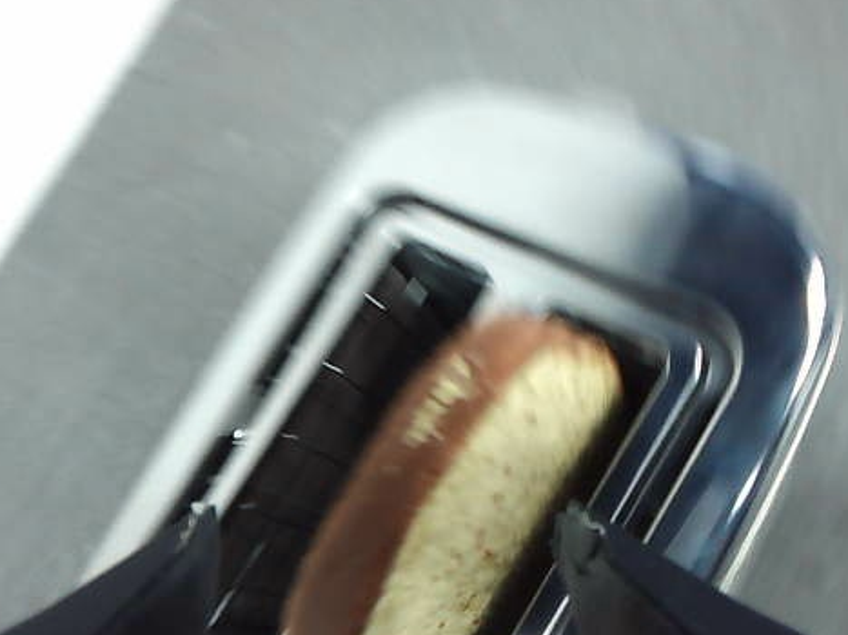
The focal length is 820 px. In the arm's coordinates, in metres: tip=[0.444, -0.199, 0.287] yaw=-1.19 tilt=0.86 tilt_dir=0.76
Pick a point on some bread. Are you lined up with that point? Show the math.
Bread: pixel (456, 481)
Going straight down, the gripper lands at: (528, 602)
Offset right in the image ≈ -0.001 m
Offset up in the image ≈ 0.019 m
Image right, in the arm's axes = (cos(yaw), sin(yaw)) = (cos(-1.19), sin(-1.19)) = (0.372, -0.928)
Image up, in the arm's axes = (-sin(yaw), cos(yaw)) = (0.928, 0.372)
Move = offset right · image right + offset up · image up = -0.001 · (0.372, -0.928) + 0.019 · (0.928, 0.372) = (0.017, 0.008) m
New position = tip + move = (0.444, -0.199) + (0.017, 0.008) = (0.461, -0.191) m
Distance to move = √(0.017² + 0.008²) = 0.019 m
Lined up (within 0.02 m)? 0.019 < 0.02, so yes
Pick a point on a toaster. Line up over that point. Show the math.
Toaster: pixel (483, 200)
Going straight down, the gripper lands at: (528, 602)
Offset right in the image ≈ -0.001 m
Offset up in the image ≈ 0.113 m
Image right, in the arm's axes = (cos(yaw), sin(yaw)) = (cos(-1.19), sin(-1.19)) = (0.372, -0.928)
Image up, in the arm's axes = (-sin(yaw), cos(yaw)) = (0.928, 0.372)
Move = offset right · image right + offset up · image up = -0.001 · (0.372, -0.928) + 0.113 · (0.928, 0.372) = (0.104, 0.043) m
New position = tip + move = (0.444, -0.199) + (0.104, 0.043) = (0.548, -0.156) m
Distance to move = √(0.104² + 0.043²) = 0.113 m
Lined up before the move (within 0.02 m)? 0.113 ≥ 0.02, so no
